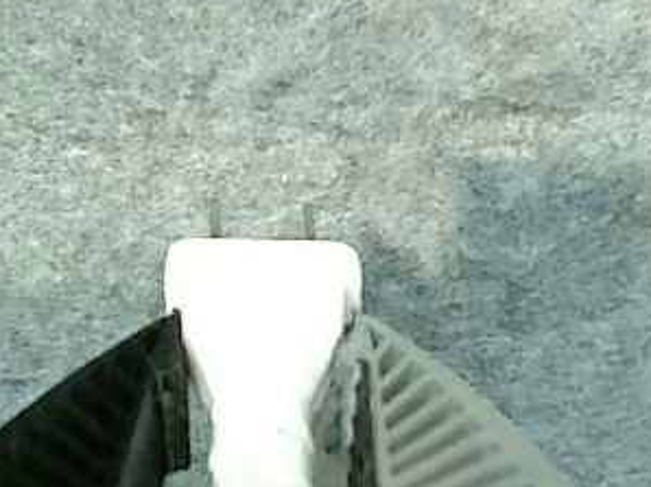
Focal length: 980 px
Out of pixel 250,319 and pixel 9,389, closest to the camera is pixel 250,319.
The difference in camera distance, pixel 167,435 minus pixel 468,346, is -7 cm.
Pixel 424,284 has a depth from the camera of 19 cm.
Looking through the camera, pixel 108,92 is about 17 cm away.
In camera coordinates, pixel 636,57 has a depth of 18 cm.
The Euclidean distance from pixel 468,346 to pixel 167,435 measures 9 cm.
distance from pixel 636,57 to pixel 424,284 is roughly 6 cm
